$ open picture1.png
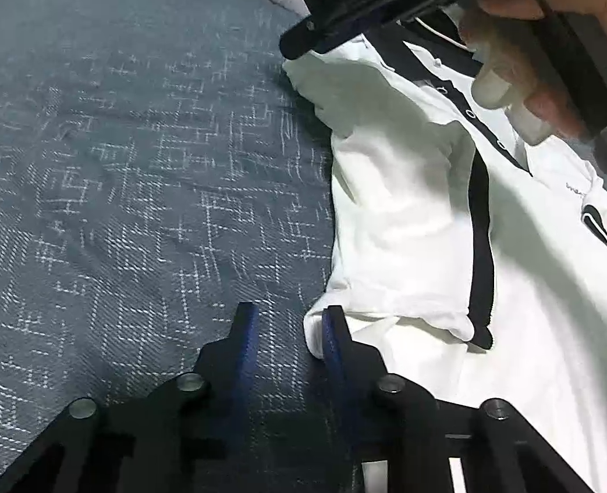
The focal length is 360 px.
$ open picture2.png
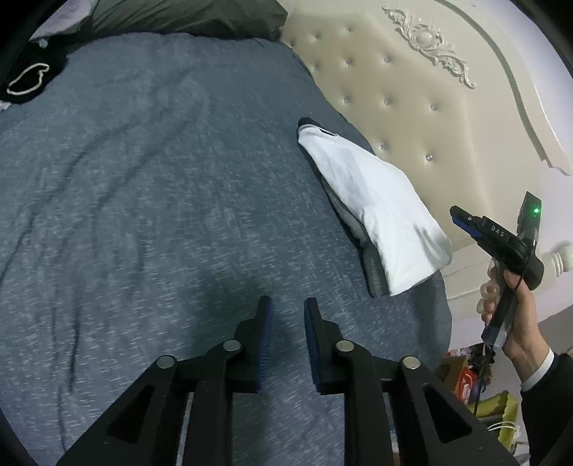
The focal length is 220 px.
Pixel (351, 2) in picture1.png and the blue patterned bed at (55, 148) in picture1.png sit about 161 millimeters from each other.
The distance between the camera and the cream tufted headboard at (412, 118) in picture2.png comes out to 448 millimeters.
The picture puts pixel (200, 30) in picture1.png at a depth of 245 millimeters.
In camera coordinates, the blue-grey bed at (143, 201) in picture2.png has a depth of 232 millimeters.
